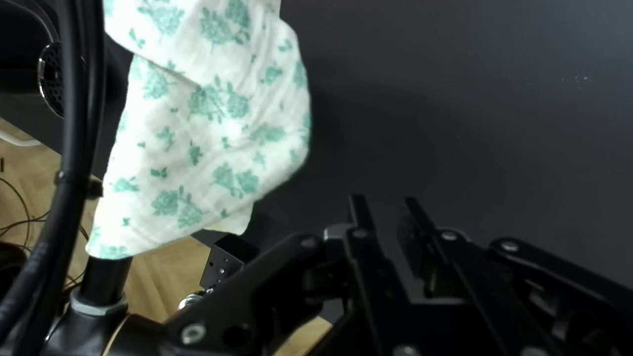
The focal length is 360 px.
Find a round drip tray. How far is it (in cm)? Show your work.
Pixel: (53, 89)
Edges: (48, 44), (51, 110)
Span in pixels = sqrt((51 - 48)^2 + (110 - 44)^2) = 66 px
True span: about 7.8 cm
Distance from the camera = focal length * true span / span in pixels = 360 * 7.8 / 66 = 42.5 cm
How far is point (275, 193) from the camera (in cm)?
40.8
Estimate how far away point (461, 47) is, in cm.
31.0
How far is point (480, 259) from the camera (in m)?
0.107
